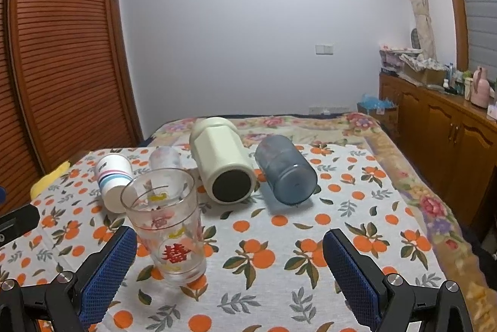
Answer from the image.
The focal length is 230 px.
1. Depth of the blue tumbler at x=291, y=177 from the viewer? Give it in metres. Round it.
0.29 m
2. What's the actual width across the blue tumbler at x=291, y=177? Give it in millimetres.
60 mm
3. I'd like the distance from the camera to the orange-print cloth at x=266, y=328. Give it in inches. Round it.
6 in
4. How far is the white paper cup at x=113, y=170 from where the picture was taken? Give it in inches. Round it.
13 in
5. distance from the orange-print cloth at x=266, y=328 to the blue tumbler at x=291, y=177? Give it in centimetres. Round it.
18 cm
